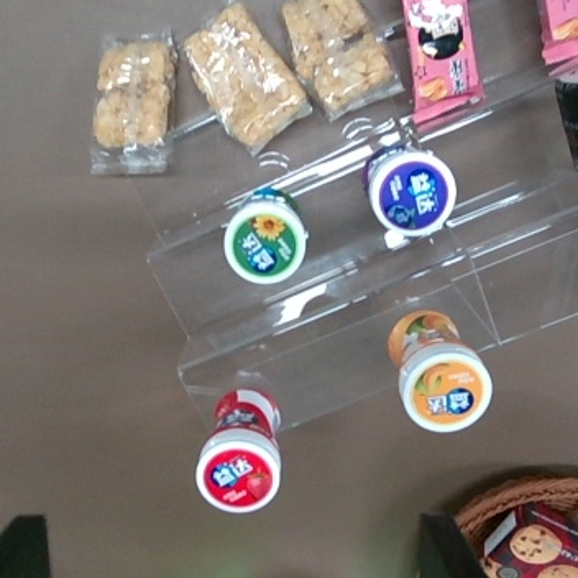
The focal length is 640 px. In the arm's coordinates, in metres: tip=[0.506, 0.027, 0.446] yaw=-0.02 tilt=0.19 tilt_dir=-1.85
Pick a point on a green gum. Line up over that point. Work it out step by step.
Green gum: at (265, 242)
Where the gripper would land: (286, 251)
Error right in the picture ≈ -0.014 m
Error up in the picture ≈ 0.008 m
Picture right, in the arm's axes = (cos(yaw), sin(yaw)) = (cos(-0.02), sin(-0.02)) = (1.000, -0.020)
Picture up, in the arm's axes = (-sin(yaw), cos(yaw)) = (0.020, 1.000)
Move = error right × picture right + error up × picture up = -0.014 × (1.000, -0.020) + 0.008 × (0.020, 1.000) = (-0.014, 0.008) m
Goal = tip + move = (0.506, 0.027) + (-0.014, 0.008) = (0.492, 0.035) m
Distance to move = √((-0.014)² + 0.008²) = 0.016 m
Lined up to begin with (within 0.02 m)? 0.016 < 0.02, so yes
